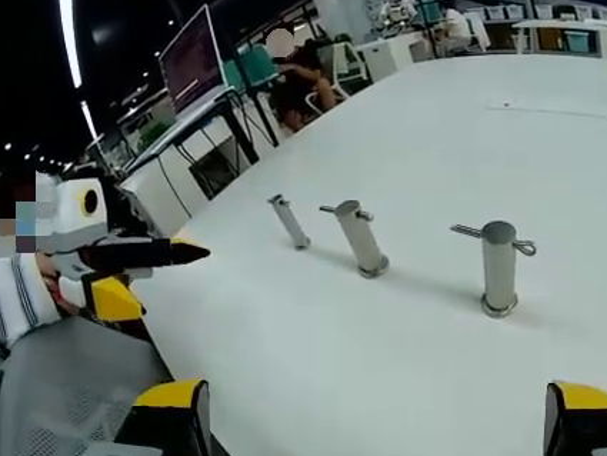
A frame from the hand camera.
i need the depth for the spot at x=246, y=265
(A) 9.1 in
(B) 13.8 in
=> (B) 13.8 in
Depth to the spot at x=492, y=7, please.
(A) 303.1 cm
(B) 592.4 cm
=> (A) 303.1 cm
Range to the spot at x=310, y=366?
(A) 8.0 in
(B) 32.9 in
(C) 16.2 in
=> (A) 8.0 in
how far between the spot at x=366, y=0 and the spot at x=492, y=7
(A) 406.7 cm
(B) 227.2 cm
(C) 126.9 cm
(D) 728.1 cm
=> (B) 227.2 cm
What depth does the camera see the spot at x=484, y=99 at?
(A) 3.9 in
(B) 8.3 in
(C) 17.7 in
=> (C) 17.7 in
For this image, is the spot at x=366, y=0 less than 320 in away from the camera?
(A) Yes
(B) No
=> (A) Yes
